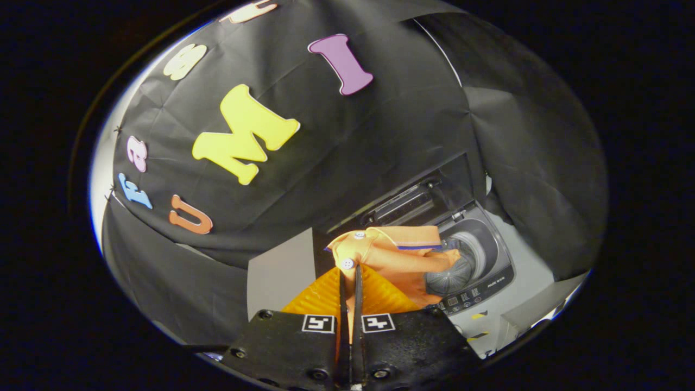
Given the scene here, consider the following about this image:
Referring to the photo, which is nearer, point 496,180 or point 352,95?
point 352,95

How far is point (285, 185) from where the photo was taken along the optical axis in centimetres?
70.3

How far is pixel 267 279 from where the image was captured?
0.411m

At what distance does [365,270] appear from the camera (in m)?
0.129

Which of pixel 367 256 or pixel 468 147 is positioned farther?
pixel 468 147

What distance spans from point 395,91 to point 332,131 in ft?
0.971

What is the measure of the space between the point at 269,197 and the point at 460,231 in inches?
29.87

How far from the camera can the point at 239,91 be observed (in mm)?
350

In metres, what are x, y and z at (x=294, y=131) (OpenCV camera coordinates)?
(-0.202, -0.261, 0.540)

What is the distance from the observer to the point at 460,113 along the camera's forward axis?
0.531 m

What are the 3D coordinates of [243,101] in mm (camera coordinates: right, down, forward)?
(-344, -349, 383)

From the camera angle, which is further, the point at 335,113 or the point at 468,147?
the point at 468,147

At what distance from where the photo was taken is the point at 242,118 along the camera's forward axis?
0.428 meters

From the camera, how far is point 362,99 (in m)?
0.525

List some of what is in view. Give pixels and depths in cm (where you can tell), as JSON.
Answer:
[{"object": "control panel", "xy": [472, 295]}, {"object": "grey top-loading washing machine", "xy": [491, 285]}, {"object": "orange shirt", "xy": [396, 255]}, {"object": "round drum", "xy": [461, 265], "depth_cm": 65.7}]

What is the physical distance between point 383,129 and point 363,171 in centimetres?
23.1

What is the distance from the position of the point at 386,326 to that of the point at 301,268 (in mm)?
359

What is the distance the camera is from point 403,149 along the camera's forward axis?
728mm
